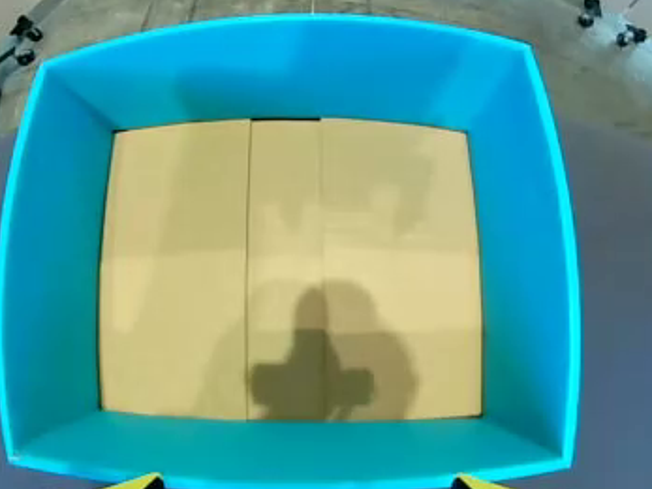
What's the distance from my viewpoint to pixel (380,254)? Tell me briefly. Answer: Approximately 0.348 m.
Which one is more distant from the lens: the shoebox at (288,454) or pixel (508,93)? Tell me briefly. Answer: pixel (508,93)
pixel (34,463) further from lens than pixel (502,252)
Reply YES or NO. Answer: NO
